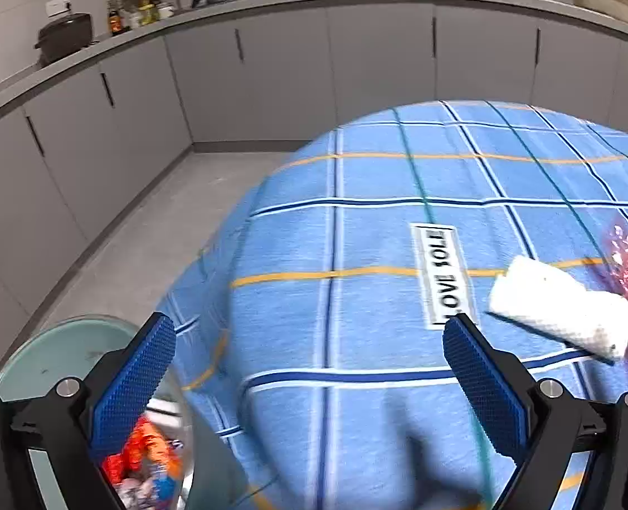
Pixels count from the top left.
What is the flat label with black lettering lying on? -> The label is lying on the blue tablecloth.
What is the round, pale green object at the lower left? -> It is a trash bin.
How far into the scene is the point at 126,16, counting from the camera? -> 147.8 centimetres.
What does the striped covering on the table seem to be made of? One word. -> Fabric
